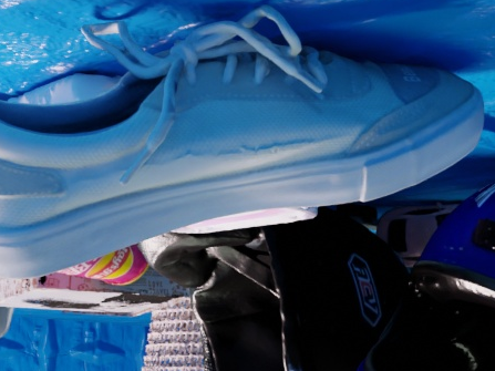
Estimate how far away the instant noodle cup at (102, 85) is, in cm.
57.5
